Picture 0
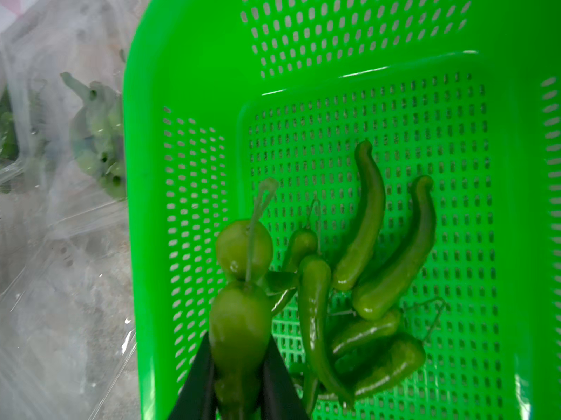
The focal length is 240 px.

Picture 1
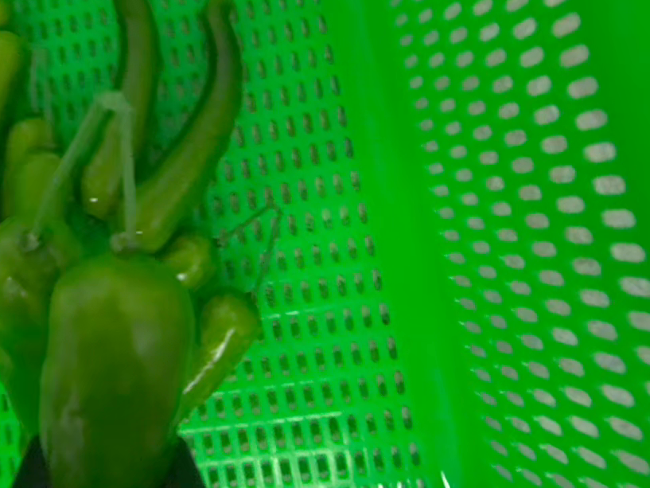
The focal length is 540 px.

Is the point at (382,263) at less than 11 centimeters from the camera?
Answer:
No
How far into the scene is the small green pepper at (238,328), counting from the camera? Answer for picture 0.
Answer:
Approximately 7.2 centimeters
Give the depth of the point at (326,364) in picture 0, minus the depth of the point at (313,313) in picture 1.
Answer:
-5.4 centimeters
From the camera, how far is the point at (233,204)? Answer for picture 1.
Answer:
Approximately 21.8 centimeters
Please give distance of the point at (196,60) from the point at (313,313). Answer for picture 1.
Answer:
Approximately 10.4 centimeters
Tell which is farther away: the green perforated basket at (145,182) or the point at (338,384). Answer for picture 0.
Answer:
The point at (338,384)
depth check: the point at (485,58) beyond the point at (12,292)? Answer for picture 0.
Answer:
No
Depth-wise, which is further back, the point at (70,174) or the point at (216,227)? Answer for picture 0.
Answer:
The point at (70,174)
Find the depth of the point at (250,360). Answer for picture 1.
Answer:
Approximately 22.0 centimeters
